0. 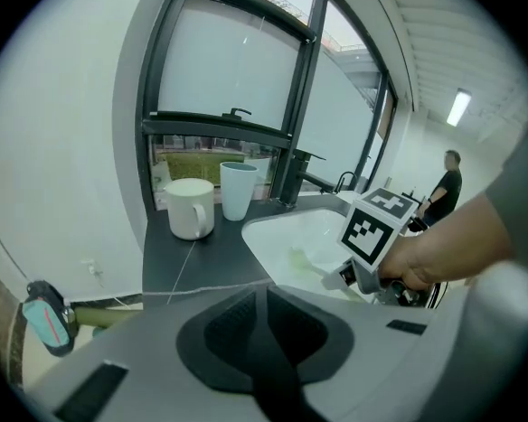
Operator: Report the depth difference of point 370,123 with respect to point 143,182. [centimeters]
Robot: 99 centimeters
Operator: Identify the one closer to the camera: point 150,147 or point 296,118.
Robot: point 150,147
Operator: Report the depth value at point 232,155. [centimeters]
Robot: 83 centimeters
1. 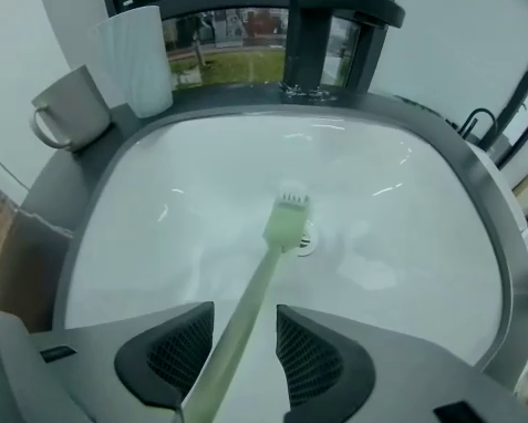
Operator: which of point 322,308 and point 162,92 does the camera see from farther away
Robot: point 322,308
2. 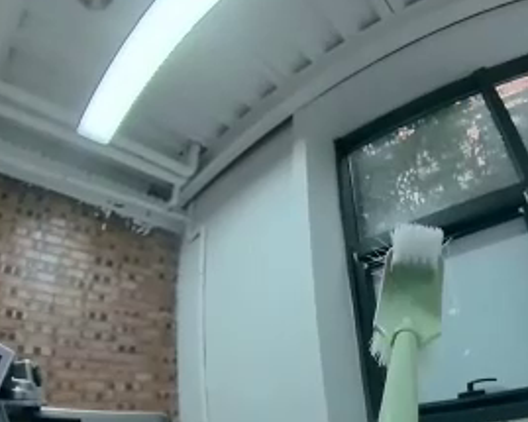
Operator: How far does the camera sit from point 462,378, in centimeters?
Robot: 89 centimeters
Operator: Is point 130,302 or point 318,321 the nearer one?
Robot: point 318,321
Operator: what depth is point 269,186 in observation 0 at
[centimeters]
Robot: 115 centimeters
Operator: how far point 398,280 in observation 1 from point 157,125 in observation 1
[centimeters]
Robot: 47 centimeters
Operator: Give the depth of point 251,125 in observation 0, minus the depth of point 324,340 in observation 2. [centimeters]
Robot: -41 centimeters
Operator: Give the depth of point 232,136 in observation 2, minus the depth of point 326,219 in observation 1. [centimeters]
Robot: 196 centimeters
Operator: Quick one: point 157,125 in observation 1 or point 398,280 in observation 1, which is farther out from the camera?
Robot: point 398,280 in observation 1
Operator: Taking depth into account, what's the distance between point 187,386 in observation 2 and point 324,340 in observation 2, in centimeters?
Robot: 131 centimeters
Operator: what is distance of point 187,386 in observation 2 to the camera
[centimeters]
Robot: 194 centimeters
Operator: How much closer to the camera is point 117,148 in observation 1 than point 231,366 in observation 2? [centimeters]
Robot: 143 centimeters
